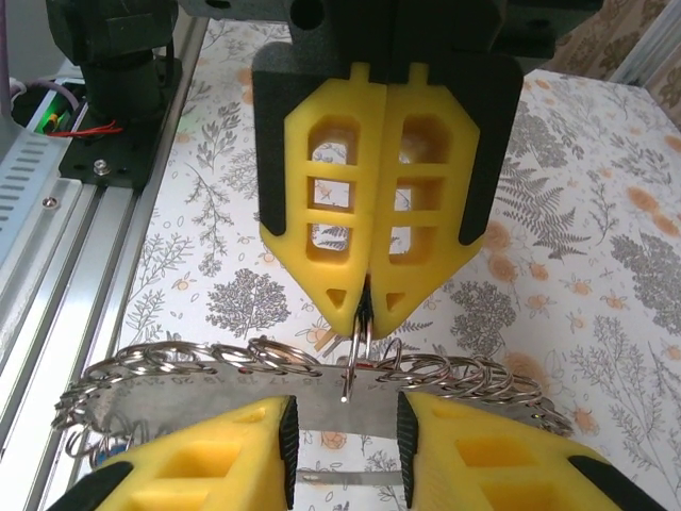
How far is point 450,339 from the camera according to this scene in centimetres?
34.0

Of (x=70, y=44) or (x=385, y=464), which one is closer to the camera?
(x=385, y=464)

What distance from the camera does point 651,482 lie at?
0.991ft

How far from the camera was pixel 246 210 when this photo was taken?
376 mm

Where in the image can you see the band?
[213,385]

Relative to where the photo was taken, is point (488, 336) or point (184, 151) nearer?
point (488, 336)

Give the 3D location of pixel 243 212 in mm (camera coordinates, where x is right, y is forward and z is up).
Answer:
(-90, 374, 39)

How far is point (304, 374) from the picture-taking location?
4.55 inches

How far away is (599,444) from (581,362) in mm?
66

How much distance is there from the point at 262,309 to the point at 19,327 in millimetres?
164

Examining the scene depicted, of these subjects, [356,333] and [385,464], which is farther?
[385,464]

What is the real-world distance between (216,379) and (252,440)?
0.171ft

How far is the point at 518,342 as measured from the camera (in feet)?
1.150

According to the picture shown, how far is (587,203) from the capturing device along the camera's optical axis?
479 millimetres

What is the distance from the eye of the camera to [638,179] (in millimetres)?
530

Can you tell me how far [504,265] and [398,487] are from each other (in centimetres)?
22.6

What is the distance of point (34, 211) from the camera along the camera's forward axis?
0.333m

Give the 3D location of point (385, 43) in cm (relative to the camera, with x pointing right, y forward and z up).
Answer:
(0.8, 7.7, 3.9)
